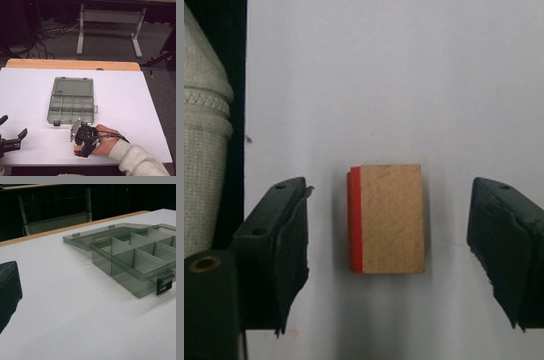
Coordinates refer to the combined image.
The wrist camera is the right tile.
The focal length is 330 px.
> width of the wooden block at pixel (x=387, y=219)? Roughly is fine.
roughly 1 inch
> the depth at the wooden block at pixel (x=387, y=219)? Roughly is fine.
roughly 4 inches
